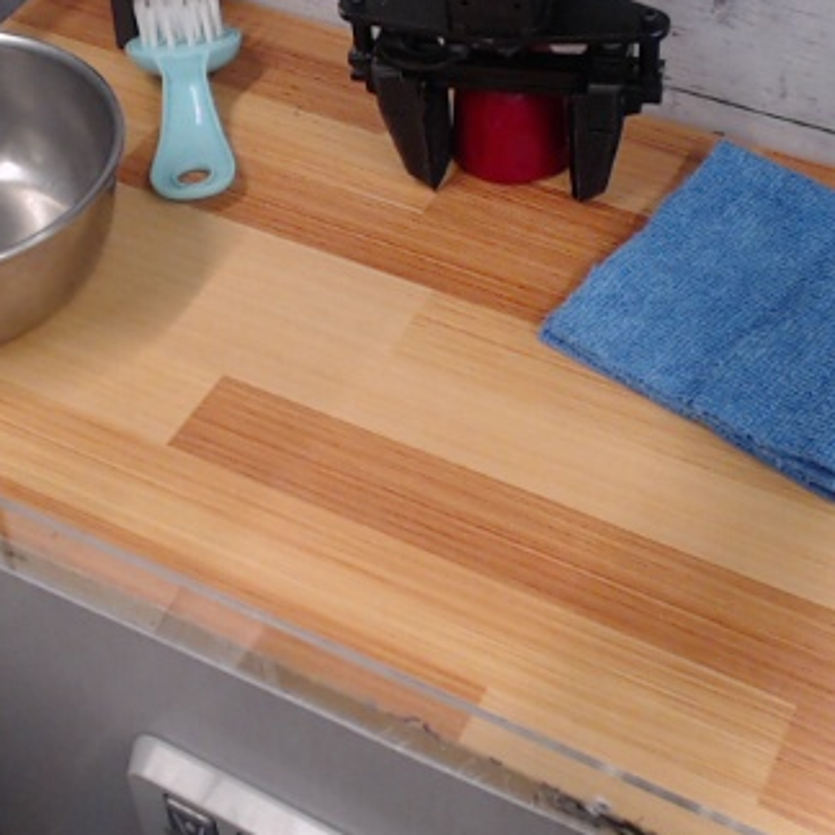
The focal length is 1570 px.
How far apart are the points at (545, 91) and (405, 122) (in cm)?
4.6
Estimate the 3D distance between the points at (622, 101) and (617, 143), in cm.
1.6
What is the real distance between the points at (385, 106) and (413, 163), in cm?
2.5
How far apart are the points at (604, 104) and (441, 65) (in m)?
0.05
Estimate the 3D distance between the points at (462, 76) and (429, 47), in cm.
1.6
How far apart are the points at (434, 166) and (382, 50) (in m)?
0.05
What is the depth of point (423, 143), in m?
0.51
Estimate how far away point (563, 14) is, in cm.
47.9
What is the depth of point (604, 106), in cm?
48.1
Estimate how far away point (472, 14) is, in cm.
47.1
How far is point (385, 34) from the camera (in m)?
0.50
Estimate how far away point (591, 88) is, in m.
0.48
